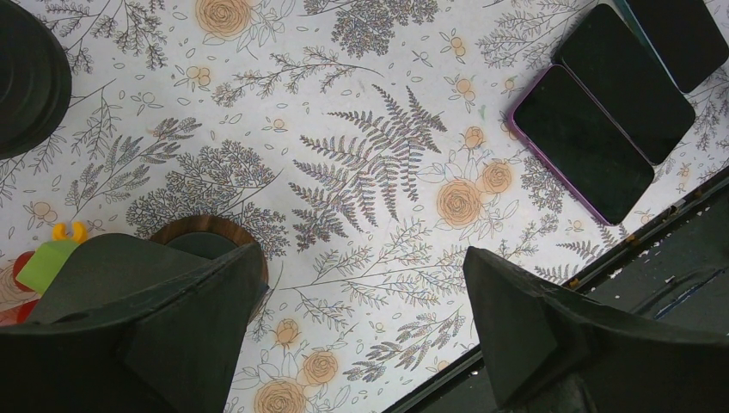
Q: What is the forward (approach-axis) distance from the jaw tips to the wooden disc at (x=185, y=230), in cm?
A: 7.9
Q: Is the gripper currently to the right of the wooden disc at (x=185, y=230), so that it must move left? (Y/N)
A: Y.
